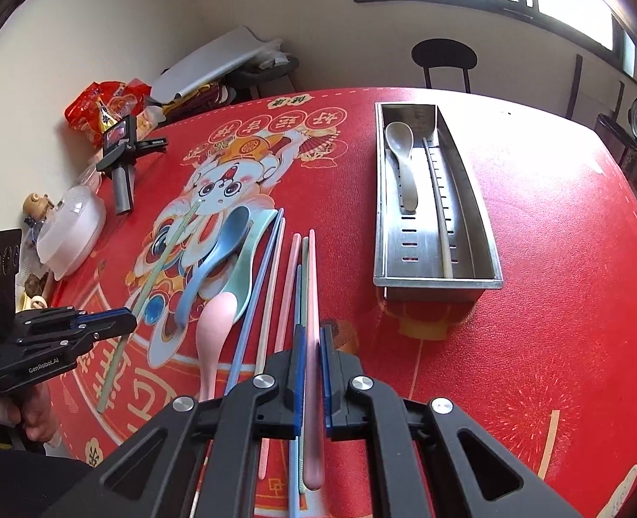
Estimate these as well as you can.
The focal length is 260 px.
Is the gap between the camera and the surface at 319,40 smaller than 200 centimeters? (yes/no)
yes
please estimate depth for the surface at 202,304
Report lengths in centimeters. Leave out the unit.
25.0
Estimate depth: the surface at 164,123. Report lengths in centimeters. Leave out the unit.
72.9
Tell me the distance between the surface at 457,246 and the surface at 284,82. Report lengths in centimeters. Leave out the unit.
120.1
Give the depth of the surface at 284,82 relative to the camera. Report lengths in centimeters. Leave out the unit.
103.7
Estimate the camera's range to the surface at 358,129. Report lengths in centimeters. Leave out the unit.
35.9
